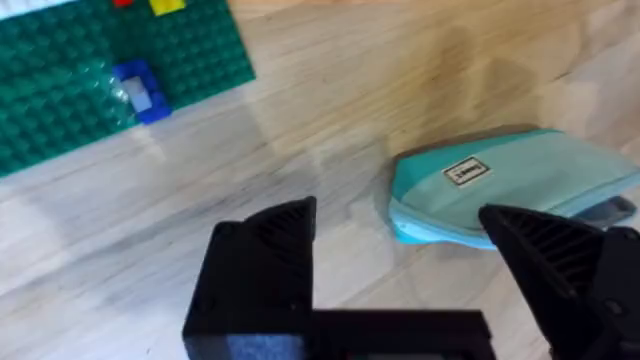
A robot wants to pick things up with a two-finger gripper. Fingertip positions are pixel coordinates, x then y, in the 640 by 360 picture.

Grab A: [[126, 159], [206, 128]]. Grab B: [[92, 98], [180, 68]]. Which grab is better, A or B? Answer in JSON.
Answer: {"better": "B", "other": "misses"}

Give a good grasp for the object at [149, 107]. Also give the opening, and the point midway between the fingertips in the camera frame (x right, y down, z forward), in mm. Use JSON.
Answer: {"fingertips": [[104, 106], [177, 77]], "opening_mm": 39, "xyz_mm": [-91, -49, 191]}

